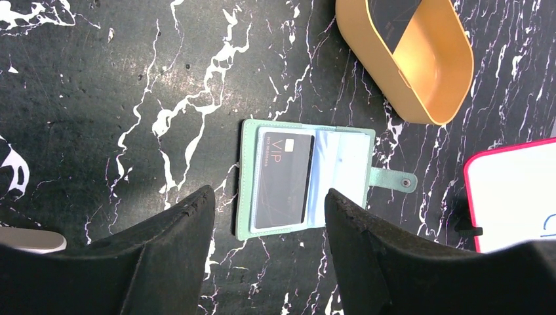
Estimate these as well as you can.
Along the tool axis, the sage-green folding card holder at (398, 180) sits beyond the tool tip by 0.10 metres.
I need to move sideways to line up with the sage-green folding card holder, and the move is 0.14 metres right.
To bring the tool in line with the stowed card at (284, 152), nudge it right.
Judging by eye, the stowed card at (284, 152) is 0.25 metres from the camera.
